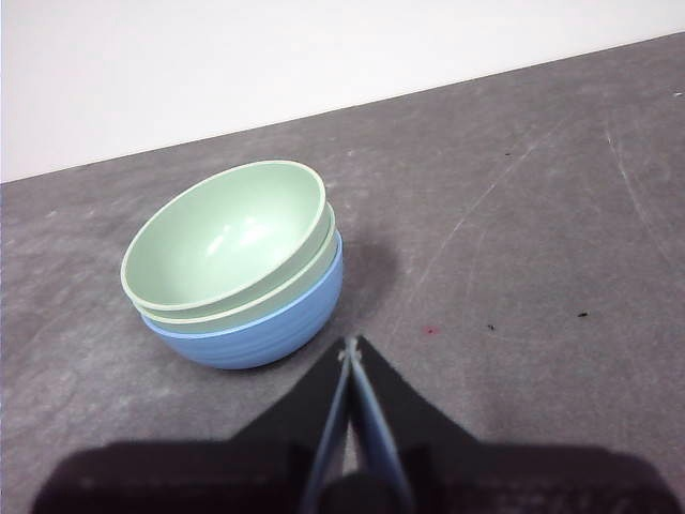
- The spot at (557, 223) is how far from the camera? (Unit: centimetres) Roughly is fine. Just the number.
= 37
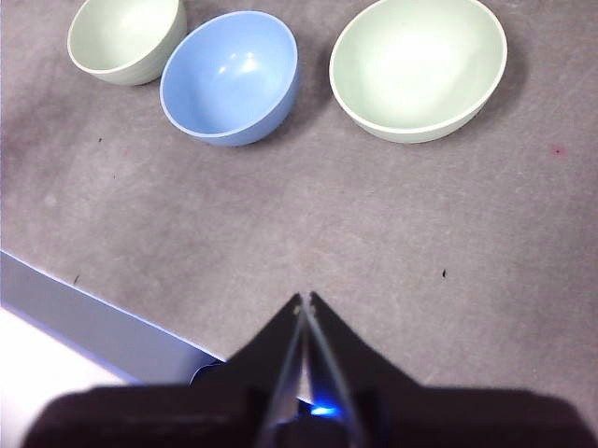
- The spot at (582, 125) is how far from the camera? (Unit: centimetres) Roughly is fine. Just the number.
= 34
